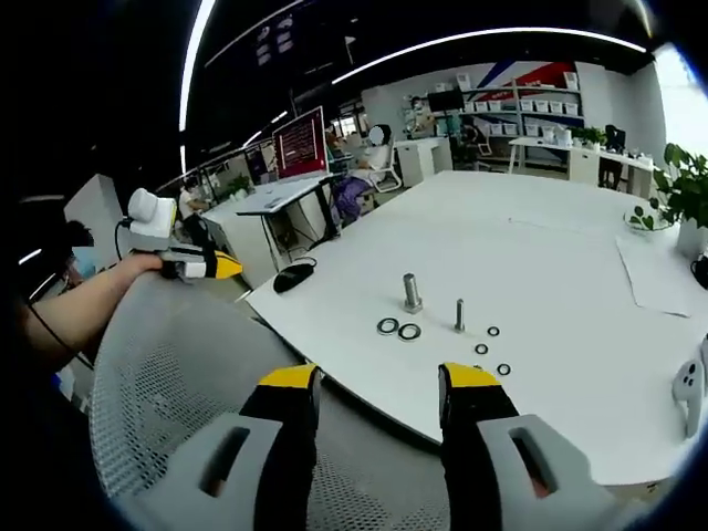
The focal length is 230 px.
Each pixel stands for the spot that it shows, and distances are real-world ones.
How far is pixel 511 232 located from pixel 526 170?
4565 mm

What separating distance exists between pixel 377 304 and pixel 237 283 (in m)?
2.626

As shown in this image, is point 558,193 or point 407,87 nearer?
point 558,193

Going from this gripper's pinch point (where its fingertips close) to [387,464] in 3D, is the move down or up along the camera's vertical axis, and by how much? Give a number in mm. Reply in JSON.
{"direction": "down", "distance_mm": 170}

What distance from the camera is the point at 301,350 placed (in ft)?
1.204

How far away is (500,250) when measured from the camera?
467 mm

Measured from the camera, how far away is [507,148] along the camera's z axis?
4.376 metres

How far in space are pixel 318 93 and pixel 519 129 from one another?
15.478 ft

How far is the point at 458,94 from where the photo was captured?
312.9 cm

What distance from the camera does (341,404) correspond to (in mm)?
276

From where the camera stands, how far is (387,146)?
246.5 centimetres

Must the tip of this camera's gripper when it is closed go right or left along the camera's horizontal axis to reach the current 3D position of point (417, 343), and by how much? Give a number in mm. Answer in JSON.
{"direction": "right", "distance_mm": 60}

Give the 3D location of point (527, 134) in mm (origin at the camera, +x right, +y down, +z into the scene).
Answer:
(3627, -2985, 3851)

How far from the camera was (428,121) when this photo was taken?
460.1 cm

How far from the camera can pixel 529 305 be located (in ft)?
1.051

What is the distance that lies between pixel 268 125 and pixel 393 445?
6555mm

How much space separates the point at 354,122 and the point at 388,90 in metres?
1.375

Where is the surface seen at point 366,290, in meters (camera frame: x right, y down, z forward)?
(-0.006, 0.054, 0.470)

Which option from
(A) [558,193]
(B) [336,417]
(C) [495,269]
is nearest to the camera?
(B) [336,417]

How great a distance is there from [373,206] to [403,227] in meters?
2.104

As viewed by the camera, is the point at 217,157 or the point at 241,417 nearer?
the point at 241,417

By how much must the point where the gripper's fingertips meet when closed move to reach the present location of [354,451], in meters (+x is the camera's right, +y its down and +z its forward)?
(-0.029, 0.168, 0.082)

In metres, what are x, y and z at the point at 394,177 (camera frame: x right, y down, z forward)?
(0.272, -0.951, 2.443)

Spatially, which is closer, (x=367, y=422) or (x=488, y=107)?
(x=367, y=422)

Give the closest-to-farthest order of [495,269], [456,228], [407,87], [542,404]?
[542,404] < [495,269] < [456,228] < [407,87]

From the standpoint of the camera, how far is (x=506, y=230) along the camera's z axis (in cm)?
53.4

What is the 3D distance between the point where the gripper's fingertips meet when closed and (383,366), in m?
0.202
